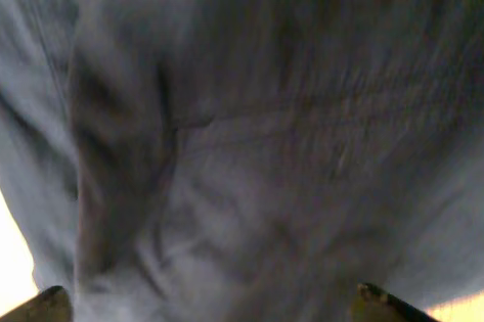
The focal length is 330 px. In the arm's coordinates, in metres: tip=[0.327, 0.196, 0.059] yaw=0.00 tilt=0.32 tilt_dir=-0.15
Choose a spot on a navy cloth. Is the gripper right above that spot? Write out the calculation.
Navy cloth: at (271, 153)
Where the gripper would land: (168, 202)
Gap right in the picture ~ 0.043 m
Gap up in the picture ~ 0.020 m
Picture right, in the arm's axes = (cos(yaw), sin(yaw)) = (cos(0.00), sin(0.00)) = (1.000, 0.000)
Picture up, in the arm's axes = (-sin(yaw), cos(yaw)) = (0.000, 1.000)
Move = gap right * picture right + gap up * picture up = 0.043 * (1.000, 0.000) + 0.020 * (0.000, 1.000) = (0.043, 0.020) m
Goal = tip + move = (0.327, 0.196) + (0.043, 0.020) = (0.370, 0.216) m
Distance to move = sqrt(0.043**2 + 0.020**2) = 0.047 m
Lined up (within 0.02 m)? 0.047 >= 0.02, so no
